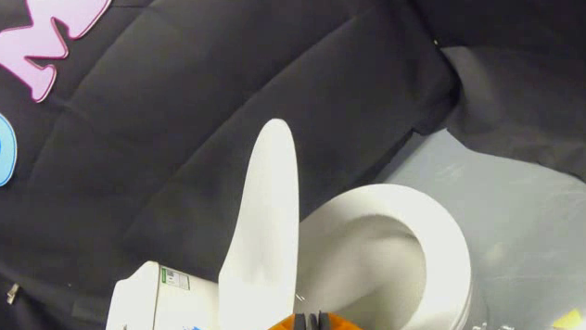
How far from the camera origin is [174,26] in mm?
623

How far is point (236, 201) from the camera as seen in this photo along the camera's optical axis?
958 mm

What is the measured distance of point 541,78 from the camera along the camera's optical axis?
0.540 meters

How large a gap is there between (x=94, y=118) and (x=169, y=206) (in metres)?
0.400

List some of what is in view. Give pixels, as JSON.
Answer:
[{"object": "white seat ring", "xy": [445, 260]}, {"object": "white toilet lid", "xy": [264, 222]}]

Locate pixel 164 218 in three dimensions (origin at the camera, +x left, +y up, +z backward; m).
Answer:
(0.426, -0.192, -0.906)

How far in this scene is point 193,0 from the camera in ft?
1.963

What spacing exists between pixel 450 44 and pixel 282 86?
55.3 centimetres

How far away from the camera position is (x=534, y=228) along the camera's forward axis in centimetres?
58.9

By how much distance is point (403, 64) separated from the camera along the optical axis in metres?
0.861

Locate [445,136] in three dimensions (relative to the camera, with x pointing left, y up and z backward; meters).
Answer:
(-0.582, 0.136, -1.041)

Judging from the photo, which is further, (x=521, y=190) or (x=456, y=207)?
(x=456, y=207)

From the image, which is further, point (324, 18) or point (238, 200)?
point (238, 200)

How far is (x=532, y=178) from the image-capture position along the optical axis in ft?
2.244

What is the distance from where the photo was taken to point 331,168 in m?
1.001

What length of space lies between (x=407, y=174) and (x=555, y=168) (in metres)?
0.552

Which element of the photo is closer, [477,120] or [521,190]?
[521,190]

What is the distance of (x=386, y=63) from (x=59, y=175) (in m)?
1.079
